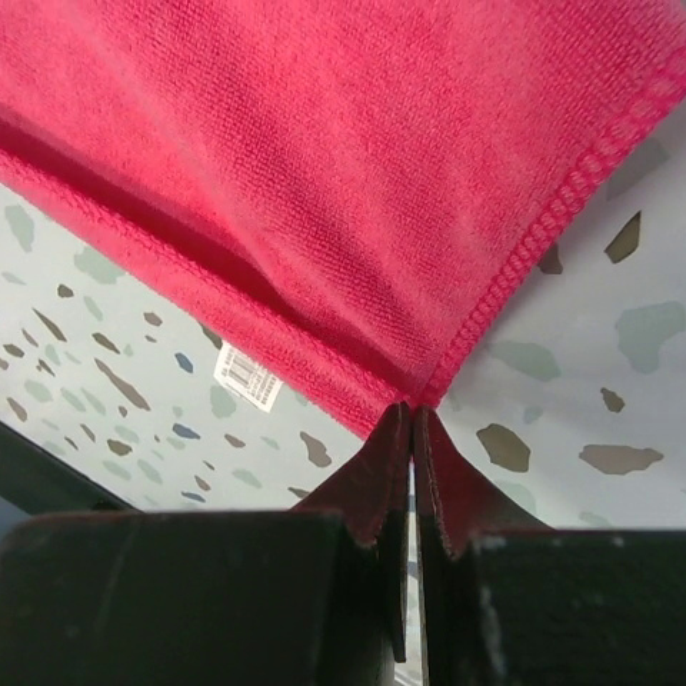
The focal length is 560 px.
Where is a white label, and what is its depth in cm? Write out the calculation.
Position in the image: (242, 375)
Opposite edges: (218, 360), (276, 396)
Span in the image = √((276 − 218)² + (396 − 360)²) = 68 px
Physical span ≈ 2.6 cm
Distance = focal length × physical span ÷ span in the image = 560 × 2.6 ÷ 68 = 21.4 cm
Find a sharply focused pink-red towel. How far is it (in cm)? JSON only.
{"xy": [337, 177], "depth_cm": 14.3}
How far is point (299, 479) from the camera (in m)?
0.240
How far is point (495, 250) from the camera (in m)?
0.138
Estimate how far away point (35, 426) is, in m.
0.318
